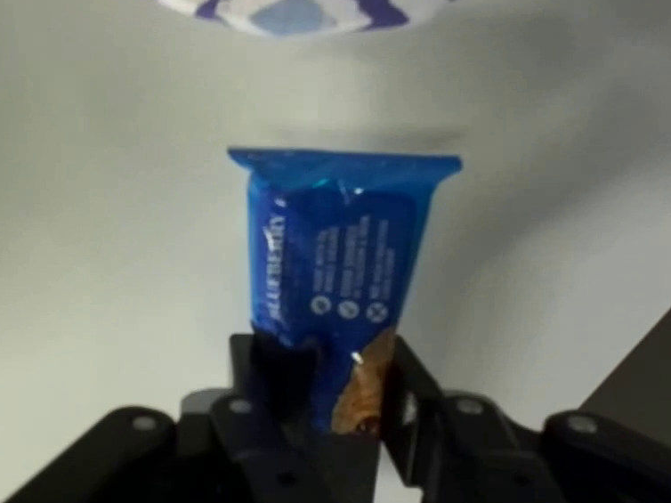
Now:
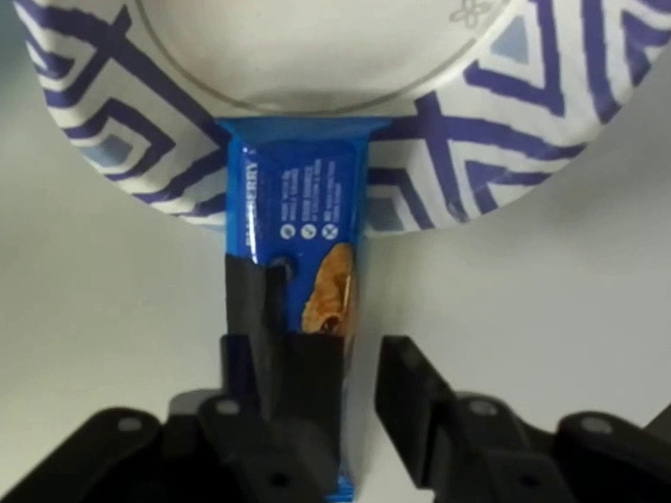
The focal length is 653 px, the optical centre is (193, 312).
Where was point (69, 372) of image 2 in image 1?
[85, 197]
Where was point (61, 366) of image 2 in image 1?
[73, 191]
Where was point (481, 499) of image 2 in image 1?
on the gripper
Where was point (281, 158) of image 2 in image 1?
moved
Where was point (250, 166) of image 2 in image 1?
moved
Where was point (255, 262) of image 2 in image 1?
moved
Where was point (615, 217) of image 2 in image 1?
out of view
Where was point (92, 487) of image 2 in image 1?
on the gripper
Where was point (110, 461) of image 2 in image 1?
on the gripper
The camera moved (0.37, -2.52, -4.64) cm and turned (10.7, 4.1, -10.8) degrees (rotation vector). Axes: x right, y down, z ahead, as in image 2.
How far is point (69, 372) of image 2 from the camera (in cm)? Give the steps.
In image 1: (85, 197)
Lens distortion: small
With the camera's turn undone = (85, 197) rotated by (-10.7, -4.1, 10.8) degrees = (51, 296)
Shift in y = 296 - 372 = -76 px
Pixels from centre = 296 - 312 = -16 px
Depth = (focal length × move down - pixels from centre × move ahead) / shift = (653 × (-2.52) - (-16) × (-4.64)) / (-76) = (-1645.56 - 74.24) / (-76) = -1719.8 / (-76) = 22.6 cm
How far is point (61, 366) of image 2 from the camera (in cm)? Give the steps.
In image 1: (73, 191)
Lens distortion: small
With the camera's turn undone = (73, 191) rotated by (-10.7, -4.1, 10.8) degrees = (40, 288)
Shift in y = 288 - 366 = -78 px
Pixels from centre = 288 - 312 = -24 px
Depth = (focal length × move down - pixels from centre × move ahead) / shift = (653 × (-2.52) - (-24) × (-4.64)) / (-78) = (-1645.56 - 111.36) / (-78) = -1756.92 / (-78) = 22.5 cm
